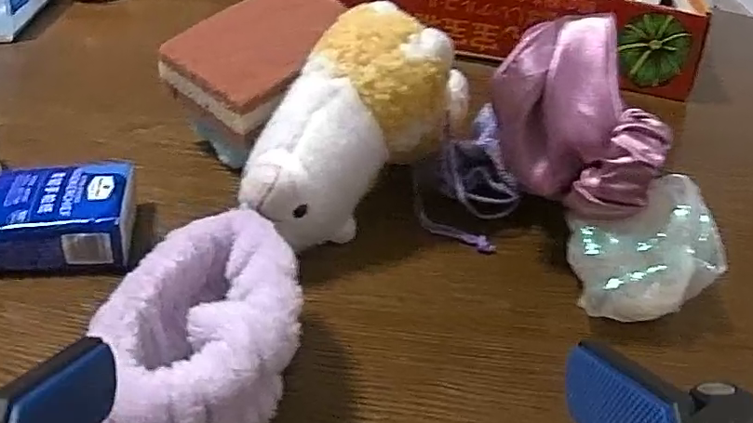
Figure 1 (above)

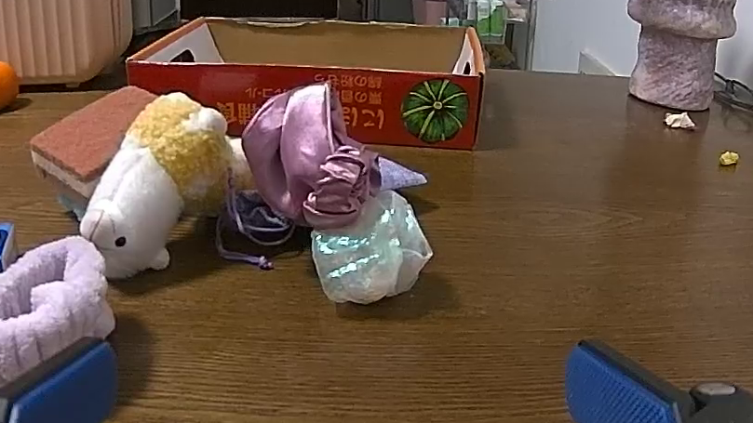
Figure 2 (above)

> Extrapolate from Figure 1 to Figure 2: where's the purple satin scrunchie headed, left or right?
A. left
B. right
A
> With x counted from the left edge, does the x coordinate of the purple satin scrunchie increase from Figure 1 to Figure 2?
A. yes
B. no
B
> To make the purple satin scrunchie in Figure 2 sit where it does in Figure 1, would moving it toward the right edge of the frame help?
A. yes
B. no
A
